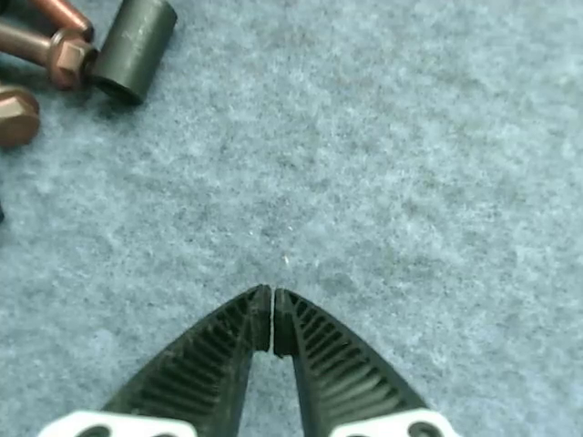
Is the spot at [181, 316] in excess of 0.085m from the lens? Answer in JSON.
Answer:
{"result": true}
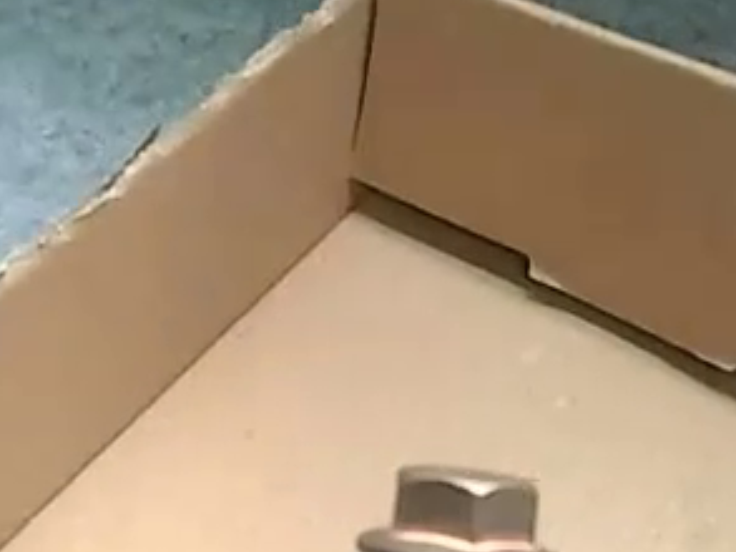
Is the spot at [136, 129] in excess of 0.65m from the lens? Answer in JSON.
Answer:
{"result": false}
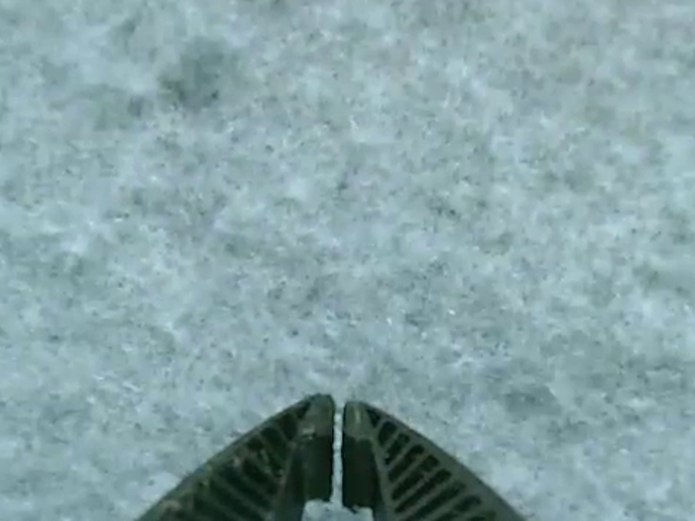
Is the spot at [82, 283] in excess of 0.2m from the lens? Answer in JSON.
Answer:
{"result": false}
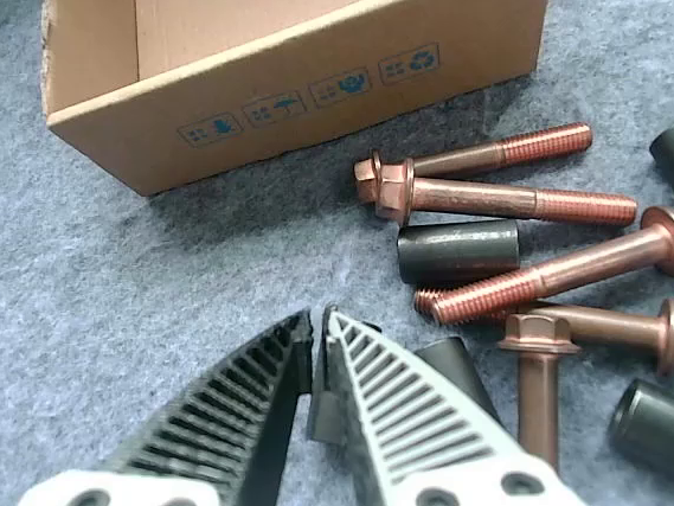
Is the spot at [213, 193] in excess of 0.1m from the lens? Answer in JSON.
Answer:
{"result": true}
